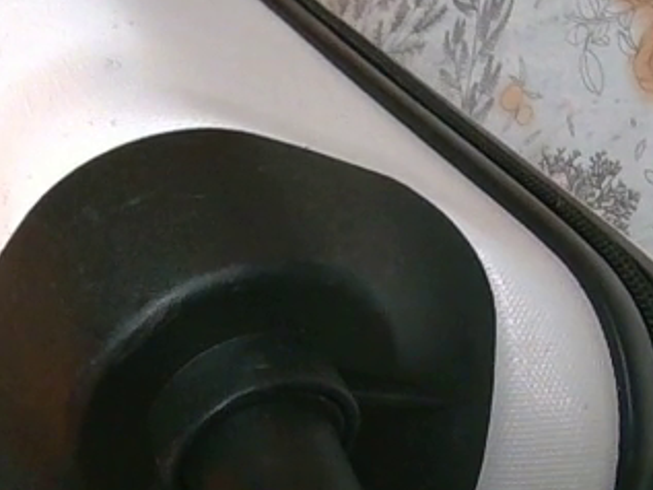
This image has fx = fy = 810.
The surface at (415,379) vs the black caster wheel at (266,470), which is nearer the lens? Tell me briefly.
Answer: Going with the black caster wheel at (266,470).
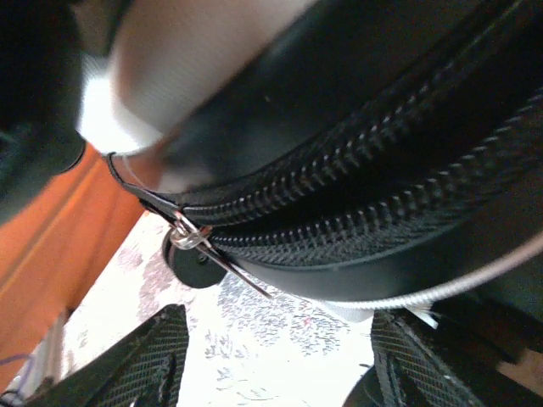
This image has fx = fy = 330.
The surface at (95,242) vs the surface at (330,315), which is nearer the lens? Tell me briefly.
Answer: Going with the surface at (330,315).
